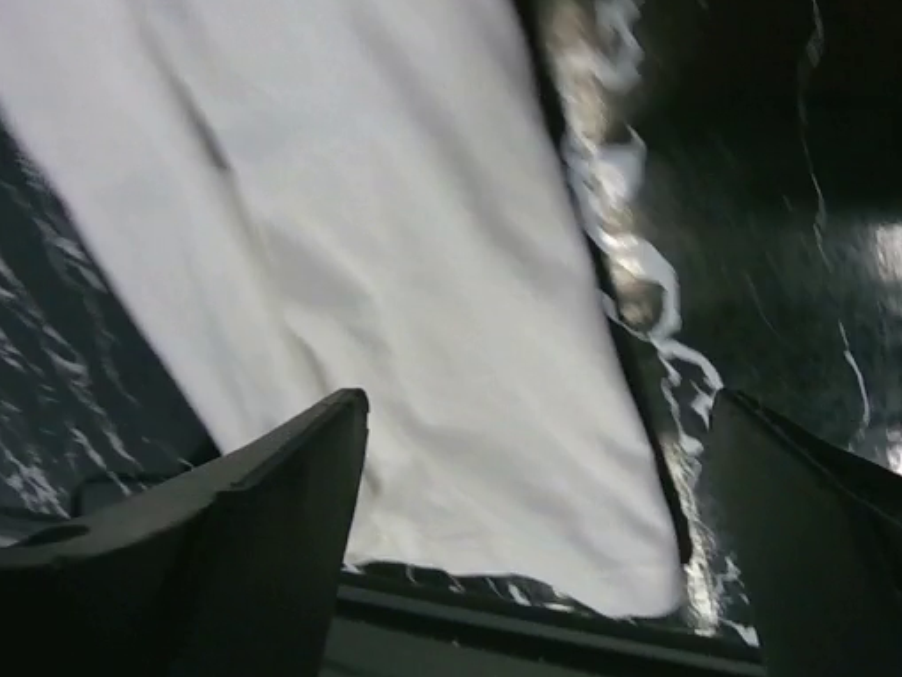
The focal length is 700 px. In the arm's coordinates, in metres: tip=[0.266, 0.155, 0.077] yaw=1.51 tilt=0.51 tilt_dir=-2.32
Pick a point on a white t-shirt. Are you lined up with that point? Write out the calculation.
White t-shirt: pixel (383, 245)
Spot straight below the gripper: (636, 264)
Error right in the picture ≈ -0.090 m
Error up in the picture ≈ -0.009 m (as if seen from straight overhead; perspective puts the point's pixel above the landing spot)
Picture right, in the arm's axes = (cos(yaw), sin(yaw)) = (cos(1.51), sin(1.51)) = (0.061, 0.998)
Picture up, in the arm's axes = (-sin(yaw), cos(yaw)) = (-0.998, 0.061)
Move = error right * picture right + error up * picture up = -0.090 * (0.061, 0.998) + (-0.009) * (-0.998, 0.061) = (0.003, -0.090) m
Goal = tip + move = (0.266, 0.155) + (0.003, -0.090) = (0.269, 0.065) m
Distance to move = sqrt(0.003^2 + (-0.090)^2) = 0.090 m
Lined up (within 0.02 m)? 0.090 >= 0.02, so no
